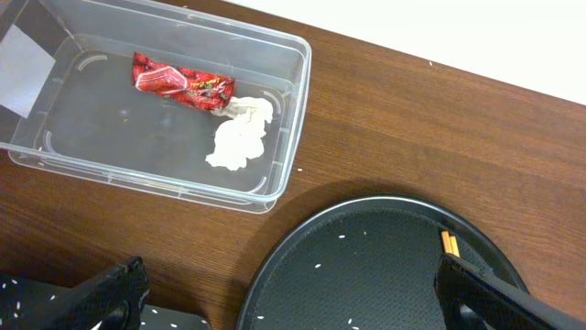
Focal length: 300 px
the red wrapper measured width - 1.7 inches
the red wrapper span - 5.2 inches
